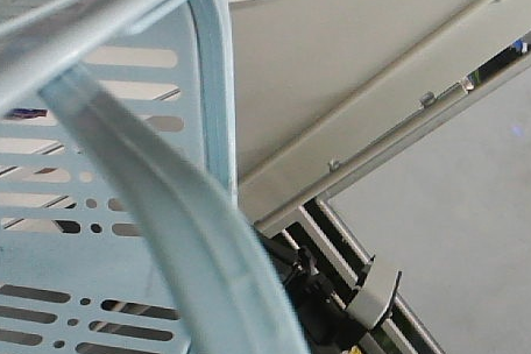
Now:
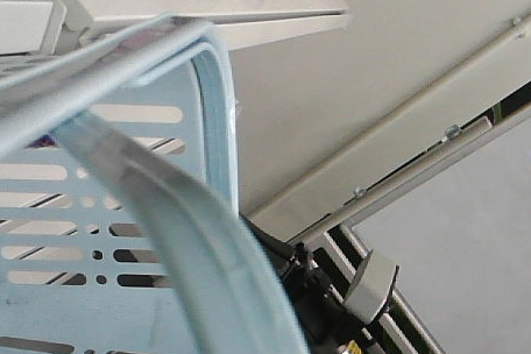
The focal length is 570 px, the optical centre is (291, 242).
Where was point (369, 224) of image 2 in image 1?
[345, 196]
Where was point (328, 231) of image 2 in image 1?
[304, 204]
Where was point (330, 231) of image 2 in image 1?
[305, 204]
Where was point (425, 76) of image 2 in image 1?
[401, 43]
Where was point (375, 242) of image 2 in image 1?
[352, 217]
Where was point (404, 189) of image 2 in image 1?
[380, 159]
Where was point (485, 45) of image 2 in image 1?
[461, 11]
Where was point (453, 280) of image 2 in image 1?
[431, 251]
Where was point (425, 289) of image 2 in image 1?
[403, 261]
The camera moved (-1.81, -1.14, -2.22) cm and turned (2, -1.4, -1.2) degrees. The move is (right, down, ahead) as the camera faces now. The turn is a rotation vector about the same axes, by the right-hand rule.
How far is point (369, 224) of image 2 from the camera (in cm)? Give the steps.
Match in image 1: (345, 196)
Lens distortion: small
With the camera's turn undone = (345, 196) rotated by (-2, 1.4, 1.2) degrees = (360, 217)
Parallax in x = 360 - 369 = -9 px, too small to triangulate
Estimated depth ≈ 104.3 cm
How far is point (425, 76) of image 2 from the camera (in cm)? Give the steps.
Match in image 1: (401, 43)
Lens distortion: small
With the camera's turn undone = (401, 43) rotated by (-2, 1.4, 1.2) degrees = (418, 67)
Parallax in y = 67 - 76 = -9 px, too small to triangulate
Estimated depth ≈ 119.7 cm
